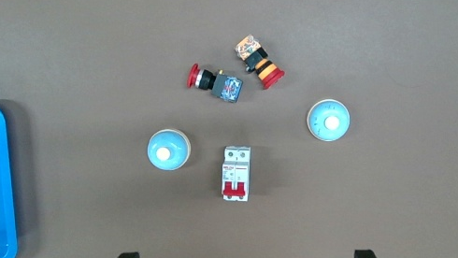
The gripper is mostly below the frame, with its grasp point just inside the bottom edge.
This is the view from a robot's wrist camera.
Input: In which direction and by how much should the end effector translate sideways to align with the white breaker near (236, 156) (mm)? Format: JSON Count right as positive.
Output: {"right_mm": -36}
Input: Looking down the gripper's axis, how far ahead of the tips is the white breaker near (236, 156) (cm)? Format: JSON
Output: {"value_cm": 35.9}
